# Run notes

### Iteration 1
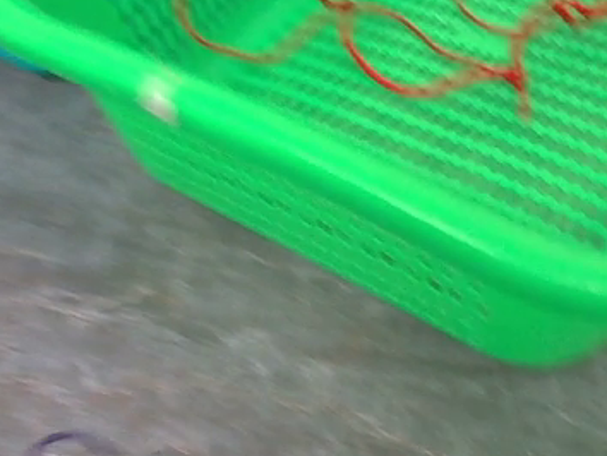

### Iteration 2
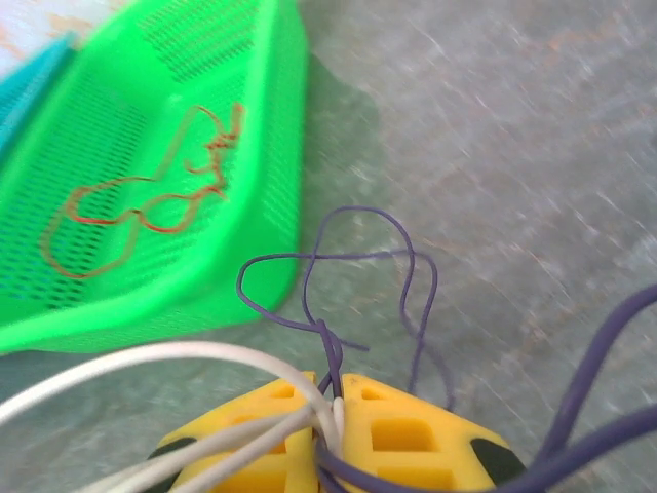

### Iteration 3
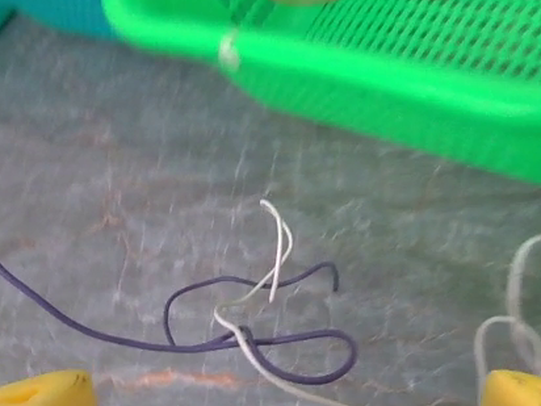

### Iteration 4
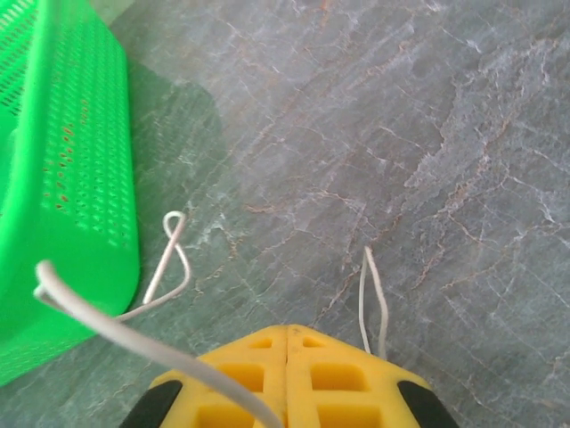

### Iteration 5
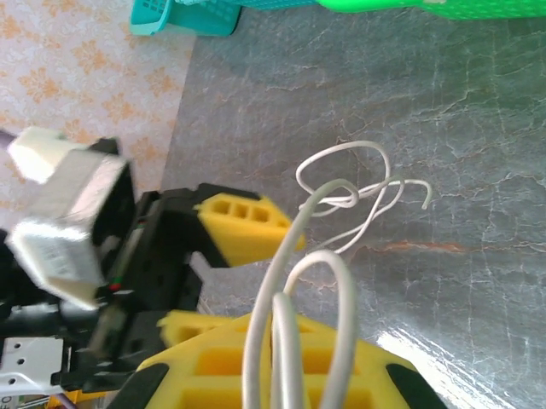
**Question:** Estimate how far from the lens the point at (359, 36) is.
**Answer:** 0.282m

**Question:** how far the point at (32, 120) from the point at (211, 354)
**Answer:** 0.650m

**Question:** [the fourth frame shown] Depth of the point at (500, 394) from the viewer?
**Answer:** 0.121m

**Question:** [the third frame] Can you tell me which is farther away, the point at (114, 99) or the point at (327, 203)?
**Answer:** the point at (114, 99)

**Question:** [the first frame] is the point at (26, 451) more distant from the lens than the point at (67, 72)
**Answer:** yep

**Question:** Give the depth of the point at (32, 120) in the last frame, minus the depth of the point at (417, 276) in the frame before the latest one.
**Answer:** 0.408m

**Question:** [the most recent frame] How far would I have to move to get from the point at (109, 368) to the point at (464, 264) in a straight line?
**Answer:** 0.196m

